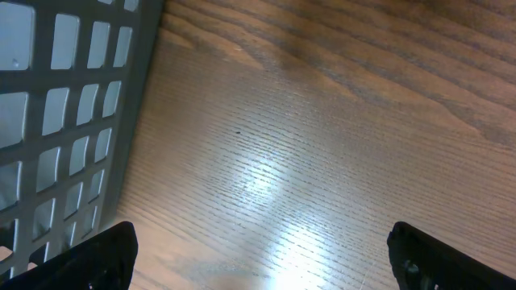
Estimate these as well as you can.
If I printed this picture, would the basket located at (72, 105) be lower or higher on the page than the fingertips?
In the picture, the basket located at (72, 105) appears higher than the fingertips.

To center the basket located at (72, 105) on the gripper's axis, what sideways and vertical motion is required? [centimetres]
Shift 10.3 centimetres to the left and 2.9 centimetres up.

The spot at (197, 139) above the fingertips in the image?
Yes.

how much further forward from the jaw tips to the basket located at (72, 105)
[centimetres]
Around 6.8 centimetres to go.

